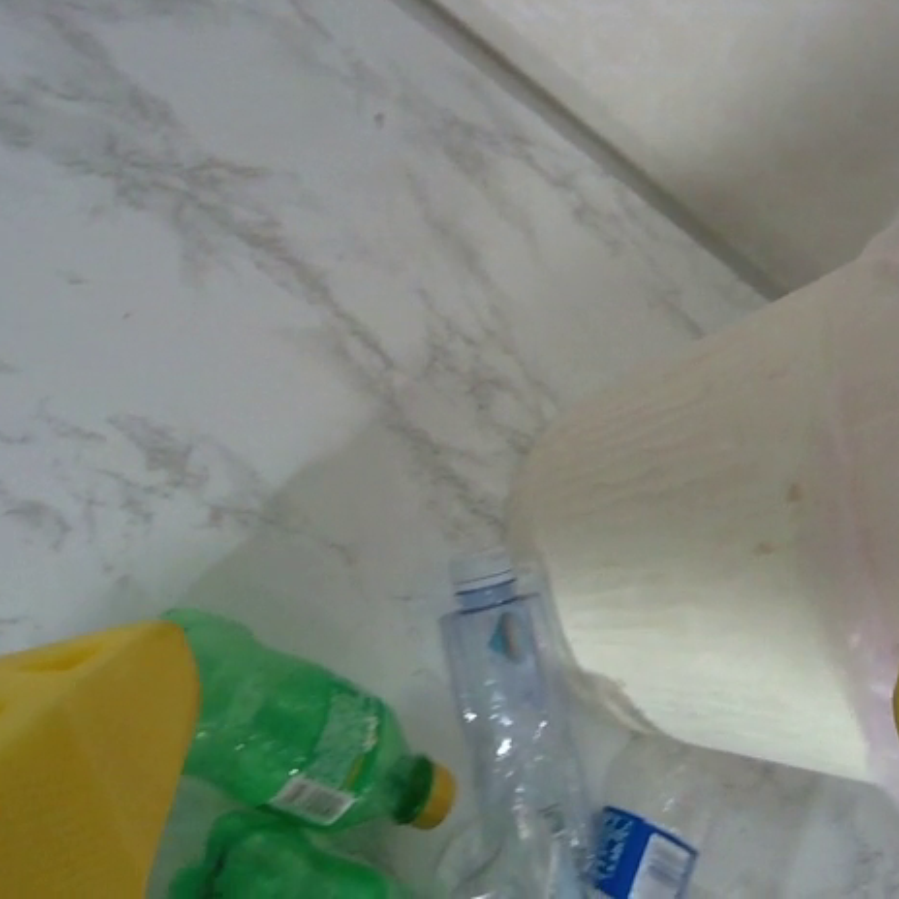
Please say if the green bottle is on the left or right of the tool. Left.
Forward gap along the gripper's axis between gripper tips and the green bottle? 131 mm.
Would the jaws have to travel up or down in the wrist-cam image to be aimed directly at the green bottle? Down.
